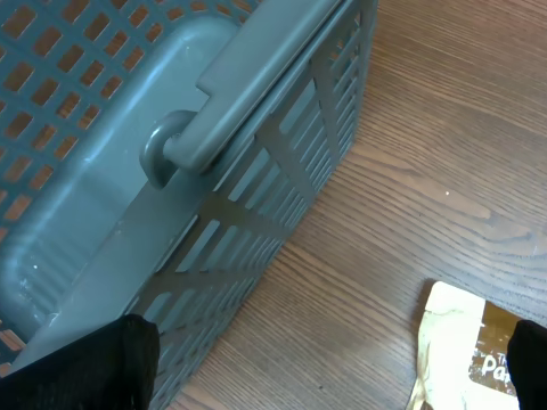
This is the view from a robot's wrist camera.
the grey plastic basket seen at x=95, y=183 offset left or right of the jaws (m; use signs: + is right) = -0.24
remaining stroke from fingertips to the grey plastic basket (m) = 0.28
